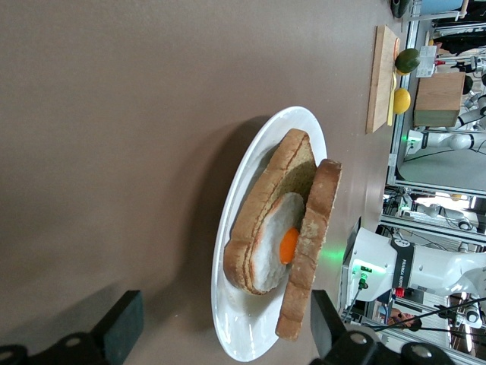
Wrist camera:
**Question:** Is the plate at (245, 317) horizontally offset to the right of the gripper? Answer yes or no.
**Answer:** Yes.

**Question:** Would going 38 mm forward leave the gripper's fingertips short of the egg slice? Answer yes or no.
**Answer:** Yes.

**Question:** Express, in the camera's frame, the shift needed to bring the egg slice at (277, 235) to the location of the plate at (245, 317): left/right, up/down, forward/back. Answer in millimeters.
**Answer:** 27 mm left, 74 mm down, 10 mm forward.

